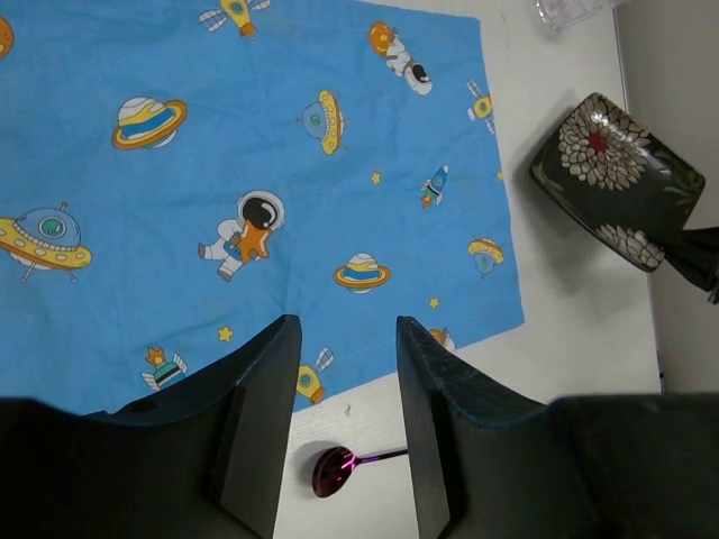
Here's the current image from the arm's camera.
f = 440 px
**Question:** Tell me how far into the scene the spot at [661, 190] sits, measured from the camera. A rough figure will do.
**Answer:** About 0.54 m

**Question:** Let me know the depth of the spot at [224, 430]. A rough figure will do.
**Answer:** About 0.07 m

**Question:** Work out how far the spot at [345, 20] is from the camera's viewpoint. A rough figure will do.
**Answer:** About 0.41 m

**Question:** What's the range from the camera to the spot at [434, 175]? A rough figure will do.
**Answer:** About 0.46 m

